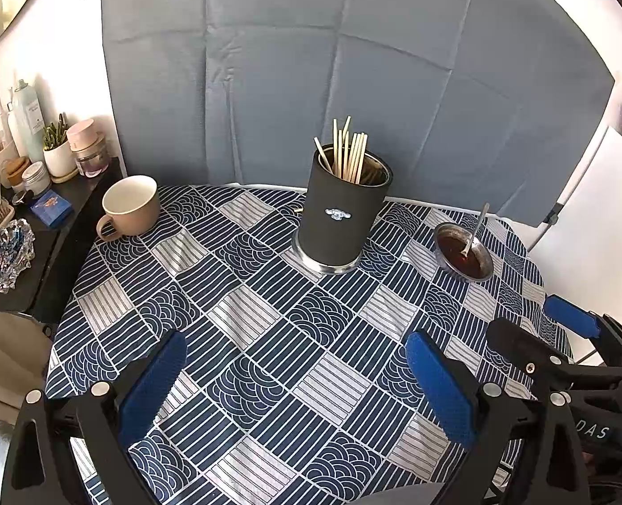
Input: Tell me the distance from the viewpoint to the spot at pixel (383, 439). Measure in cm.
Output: 27.1
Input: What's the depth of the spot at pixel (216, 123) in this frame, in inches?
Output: 16.1
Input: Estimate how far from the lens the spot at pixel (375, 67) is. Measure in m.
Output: 0.353
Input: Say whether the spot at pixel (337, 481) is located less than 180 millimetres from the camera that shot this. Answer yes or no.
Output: no
